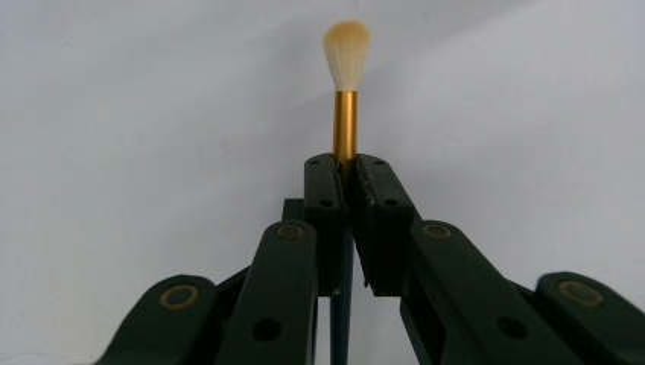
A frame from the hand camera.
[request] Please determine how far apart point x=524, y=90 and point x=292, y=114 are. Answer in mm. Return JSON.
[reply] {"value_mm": 90}
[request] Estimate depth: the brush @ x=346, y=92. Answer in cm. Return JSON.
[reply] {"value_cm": 10.5}
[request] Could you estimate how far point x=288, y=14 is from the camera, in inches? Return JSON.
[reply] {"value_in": 4.7}
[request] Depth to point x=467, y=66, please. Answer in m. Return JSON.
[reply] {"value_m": 0.124}
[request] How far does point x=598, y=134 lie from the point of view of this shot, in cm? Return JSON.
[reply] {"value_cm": 13.1}
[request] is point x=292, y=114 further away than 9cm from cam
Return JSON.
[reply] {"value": true}
